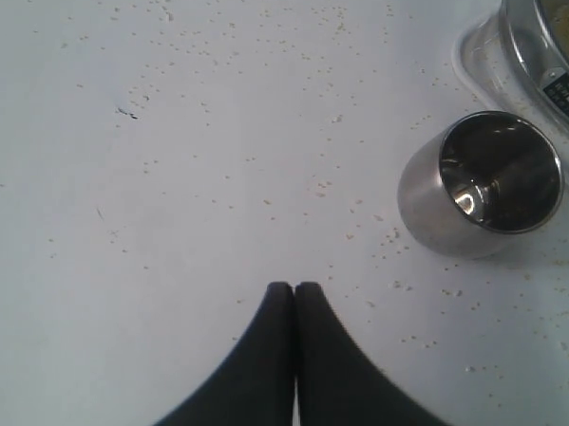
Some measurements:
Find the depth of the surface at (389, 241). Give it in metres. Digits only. 0.302
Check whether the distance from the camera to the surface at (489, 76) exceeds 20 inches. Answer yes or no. No
